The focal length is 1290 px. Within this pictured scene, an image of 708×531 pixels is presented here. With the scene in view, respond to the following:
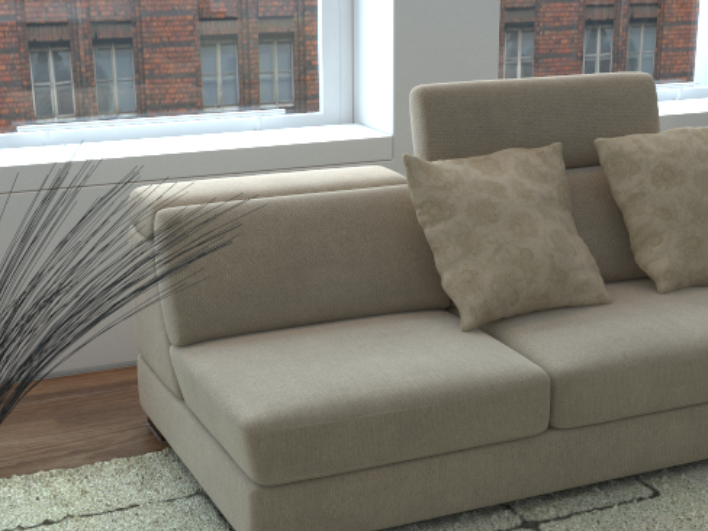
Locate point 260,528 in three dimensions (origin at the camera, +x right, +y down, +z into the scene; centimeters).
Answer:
(-21, 58, 281)

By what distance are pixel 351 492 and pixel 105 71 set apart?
1.94 meters

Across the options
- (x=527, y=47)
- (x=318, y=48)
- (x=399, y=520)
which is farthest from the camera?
(x=527, y=47)

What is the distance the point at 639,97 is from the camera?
3.80 meters

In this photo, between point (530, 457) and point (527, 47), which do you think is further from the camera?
point (527, 47)

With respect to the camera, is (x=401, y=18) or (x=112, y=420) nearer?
(x=112, y=420)

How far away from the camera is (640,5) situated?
5003 millimetres

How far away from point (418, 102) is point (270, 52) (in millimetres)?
1044

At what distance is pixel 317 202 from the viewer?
11.1 feet

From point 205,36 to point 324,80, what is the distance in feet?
1.48

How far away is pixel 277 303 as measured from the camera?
3270 millimetres

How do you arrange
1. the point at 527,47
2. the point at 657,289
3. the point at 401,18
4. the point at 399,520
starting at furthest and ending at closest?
the point at 527,47 → the point at 401,18 → the point at 657,289 → the point at 399,520

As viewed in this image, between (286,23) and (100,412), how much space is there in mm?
1509

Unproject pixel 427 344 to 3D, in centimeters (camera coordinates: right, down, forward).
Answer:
(18, 19, 315)

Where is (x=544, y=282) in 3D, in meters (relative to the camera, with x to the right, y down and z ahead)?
(0.50, 0.04, 3.35)

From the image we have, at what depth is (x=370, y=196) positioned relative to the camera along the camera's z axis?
3.45m

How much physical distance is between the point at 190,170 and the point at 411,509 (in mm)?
1559

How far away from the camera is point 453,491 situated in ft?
9.82

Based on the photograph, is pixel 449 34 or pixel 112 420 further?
pixel 449 34

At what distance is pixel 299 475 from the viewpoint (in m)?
2.80

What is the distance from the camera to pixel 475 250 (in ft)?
10.9

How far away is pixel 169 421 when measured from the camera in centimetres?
337

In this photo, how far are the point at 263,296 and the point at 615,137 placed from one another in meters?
1.21
